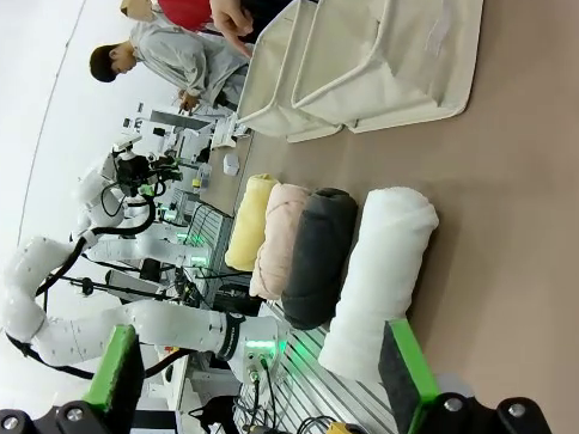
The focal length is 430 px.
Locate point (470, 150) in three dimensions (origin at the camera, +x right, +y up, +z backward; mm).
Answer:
(199, 73, -446)

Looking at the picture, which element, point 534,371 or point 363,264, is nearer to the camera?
point 534,371

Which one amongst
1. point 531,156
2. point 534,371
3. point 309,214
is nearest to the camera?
point 534,371

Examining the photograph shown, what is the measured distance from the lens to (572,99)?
0.325 m

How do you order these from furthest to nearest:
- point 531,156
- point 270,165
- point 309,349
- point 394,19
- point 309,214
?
point 270,165 > point 309,349 > point 309,214 > point 394,19 > point 531,156

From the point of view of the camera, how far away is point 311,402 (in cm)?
89.2

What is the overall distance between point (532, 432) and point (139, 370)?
11.6 cm

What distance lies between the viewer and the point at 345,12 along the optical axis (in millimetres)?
680

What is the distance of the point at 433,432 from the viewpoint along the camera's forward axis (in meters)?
0.087

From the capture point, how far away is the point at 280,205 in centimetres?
76.9

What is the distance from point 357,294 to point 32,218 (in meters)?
5.084

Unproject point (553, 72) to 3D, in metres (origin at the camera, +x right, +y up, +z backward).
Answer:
(0.255, 0.139, -0.350)

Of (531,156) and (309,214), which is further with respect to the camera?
(309,214)

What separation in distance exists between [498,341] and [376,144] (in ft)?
1.207

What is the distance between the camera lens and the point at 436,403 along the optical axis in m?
0.097

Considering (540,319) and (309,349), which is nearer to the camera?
(540,319)

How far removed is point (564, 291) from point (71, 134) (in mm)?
5197

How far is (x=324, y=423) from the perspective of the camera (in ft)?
2.670

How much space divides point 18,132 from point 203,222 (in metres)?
3.222

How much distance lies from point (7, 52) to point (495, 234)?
17.699ft

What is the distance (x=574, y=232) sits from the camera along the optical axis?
0.304m

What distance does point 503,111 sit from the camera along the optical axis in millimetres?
408

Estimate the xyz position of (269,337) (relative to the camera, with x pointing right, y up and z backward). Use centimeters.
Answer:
(-5.0, -31.2, -109.5)
